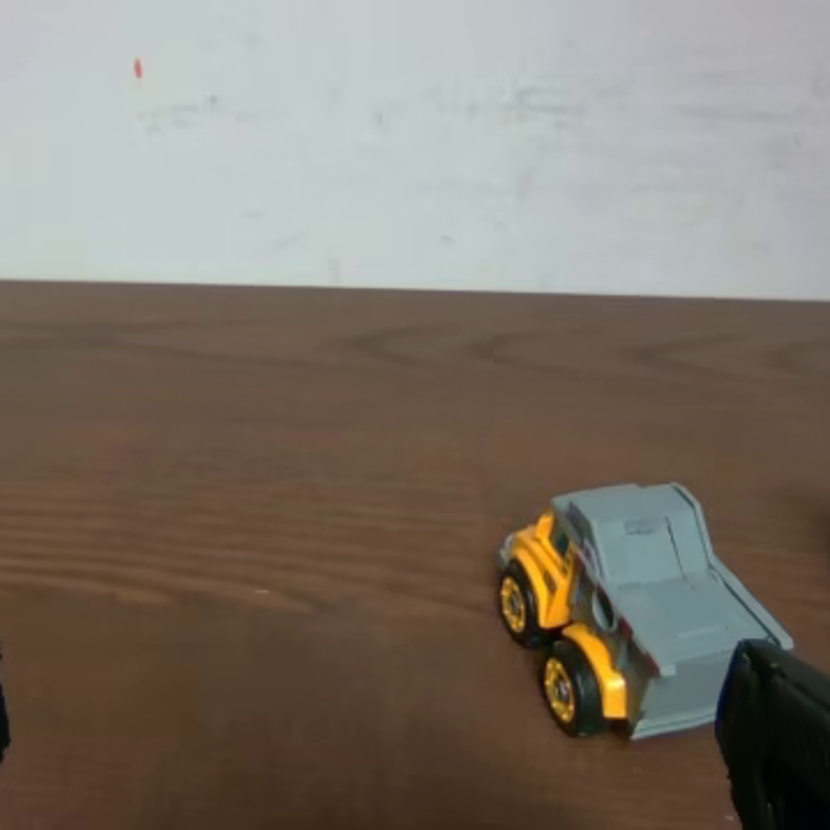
Question: What's the approach-axis offset to the truck at (635, 609) from the fingertips? Measure in millimeters. A rough figure will do.
Answer: approximately 120 mm

Question: Compute the lateral displacement of the truck at (635, 609) from the center of the fingertips. Measure in millimeters. A rough figure will do.
Answer: right by 93 mm

